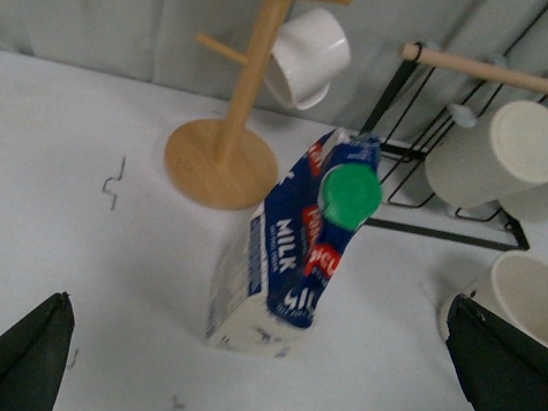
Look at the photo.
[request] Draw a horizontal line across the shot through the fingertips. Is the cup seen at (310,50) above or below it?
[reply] above
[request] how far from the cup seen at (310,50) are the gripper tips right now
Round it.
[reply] 34cm
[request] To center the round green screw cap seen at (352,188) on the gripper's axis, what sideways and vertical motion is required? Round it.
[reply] right: 7cm, down: 5cm
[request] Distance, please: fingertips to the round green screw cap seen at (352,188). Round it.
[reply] 16cm
